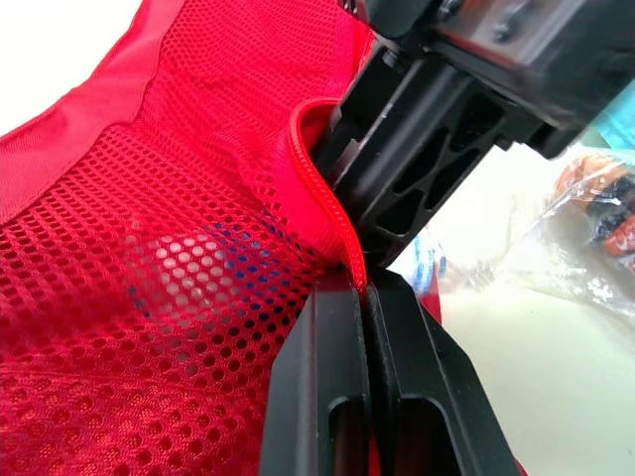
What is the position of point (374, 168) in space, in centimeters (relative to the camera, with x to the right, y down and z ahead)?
(1.2, -1.6, 8.6)

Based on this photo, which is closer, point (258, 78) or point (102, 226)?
point (102, 226)

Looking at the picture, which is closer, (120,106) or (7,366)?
(7,366)

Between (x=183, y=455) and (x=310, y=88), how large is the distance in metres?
0.141

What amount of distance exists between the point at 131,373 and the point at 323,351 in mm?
53

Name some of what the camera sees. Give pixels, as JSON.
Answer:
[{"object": "mesh pocket", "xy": [150, 228]}]

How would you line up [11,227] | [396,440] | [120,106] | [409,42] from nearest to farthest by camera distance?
[396,440] → [409,42] → [11,227] → [120,106]

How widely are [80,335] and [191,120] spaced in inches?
3.77

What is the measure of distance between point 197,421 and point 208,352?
0.053 feet

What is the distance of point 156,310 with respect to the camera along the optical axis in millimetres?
99

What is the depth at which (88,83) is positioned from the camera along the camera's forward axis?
195 millimetres

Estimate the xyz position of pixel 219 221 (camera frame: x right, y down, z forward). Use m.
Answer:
(-0.029, -0.005, 0.116)

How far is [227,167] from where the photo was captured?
135 mm

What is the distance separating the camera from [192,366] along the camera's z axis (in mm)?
91

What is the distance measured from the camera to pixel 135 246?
110mm

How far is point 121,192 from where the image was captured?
126 mm

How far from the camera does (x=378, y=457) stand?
62 millimetres

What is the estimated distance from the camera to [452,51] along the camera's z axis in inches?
2.87
